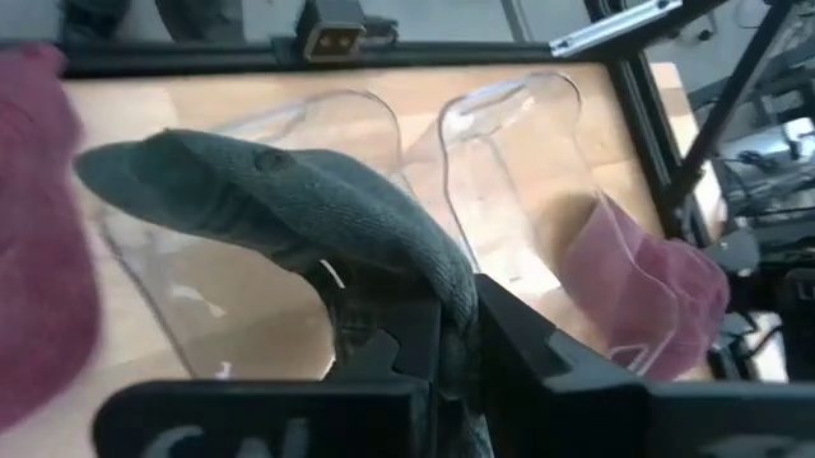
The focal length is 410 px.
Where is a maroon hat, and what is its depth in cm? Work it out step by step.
Position in the image: (49, 298)
Edge pixels: (49, 47), (49, 398)
Size in pixels = 398 - 47 = 351 px
Real size ≈ 19.6 cm
Distance from the camera = focal length * real size / size in pixels = 410 * 19.6 / 351 = 22.9 cm
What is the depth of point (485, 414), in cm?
8.4
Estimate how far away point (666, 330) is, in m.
0.445
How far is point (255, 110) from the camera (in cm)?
34.8
